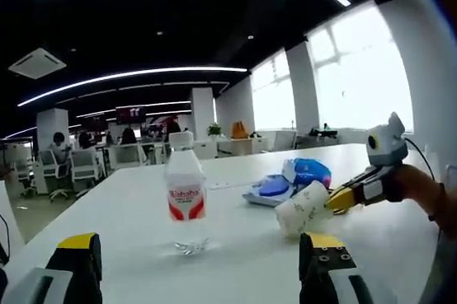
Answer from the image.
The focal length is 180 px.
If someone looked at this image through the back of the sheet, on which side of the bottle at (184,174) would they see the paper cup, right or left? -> left
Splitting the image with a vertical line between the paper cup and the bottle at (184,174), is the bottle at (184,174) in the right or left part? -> left
